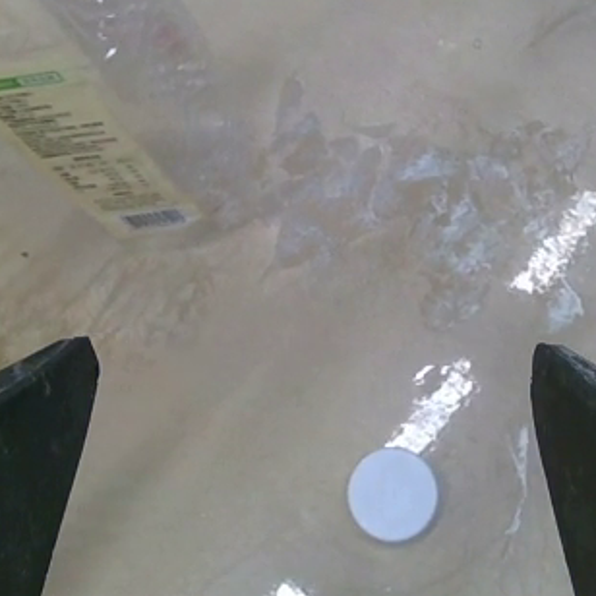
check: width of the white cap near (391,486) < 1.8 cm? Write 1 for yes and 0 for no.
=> 0
